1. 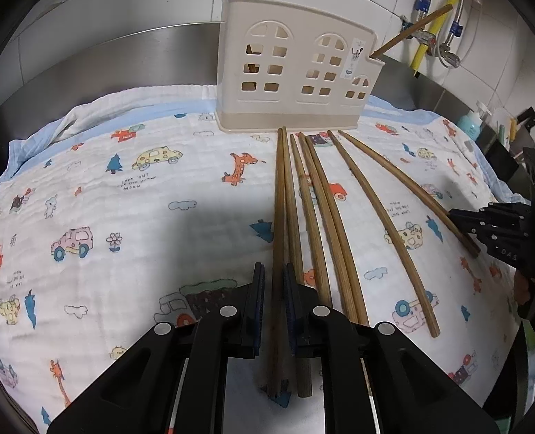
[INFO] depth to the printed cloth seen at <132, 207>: 5.6 in
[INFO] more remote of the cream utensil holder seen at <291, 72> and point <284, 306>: the cream utensil holder seen at <291, 72>
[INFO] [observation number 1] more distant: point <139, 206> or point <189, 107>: point <189, 107>
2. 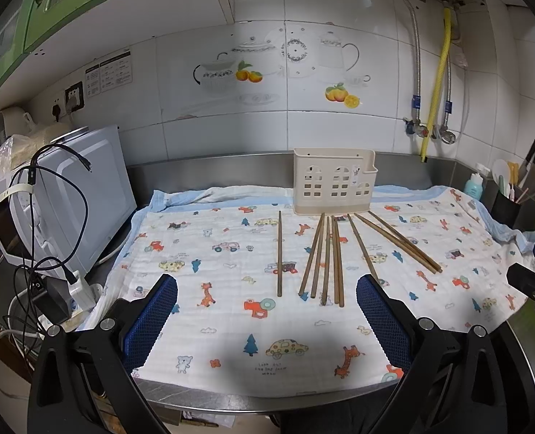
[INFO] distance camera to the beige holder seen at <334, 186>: 18.6 in
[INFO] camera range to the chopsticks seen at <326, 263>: 14.6 in
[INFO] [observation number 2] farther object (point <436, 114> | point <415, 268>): point <436, 114>
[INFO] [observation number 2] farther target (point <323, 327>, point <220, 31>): point <220, 31>
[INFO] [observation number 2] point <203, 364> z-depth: 8.7 in
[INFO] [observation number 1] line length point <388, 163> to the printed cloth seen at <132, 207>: 10.4 in
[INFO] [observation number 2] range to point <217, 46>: 16.5 in
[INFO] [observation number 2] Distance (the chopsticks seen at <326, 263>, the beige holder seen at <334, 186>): 7.3 in
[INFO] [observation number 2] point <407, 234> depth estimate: 16.9 in
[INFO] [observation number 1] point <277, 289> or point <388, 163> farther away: point <388, 163>
